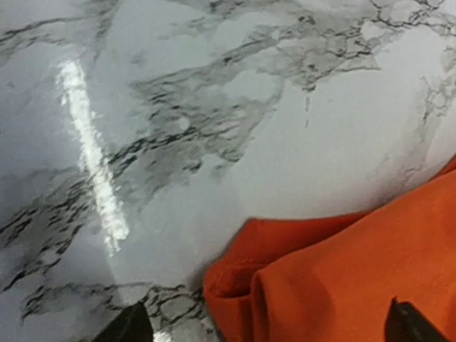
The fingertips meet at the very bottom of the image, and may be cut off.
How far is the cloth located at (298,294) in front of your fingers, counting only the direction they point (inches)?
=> Roughly 0.9 in
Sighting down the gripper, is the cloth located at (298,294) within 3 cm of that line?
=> Yes
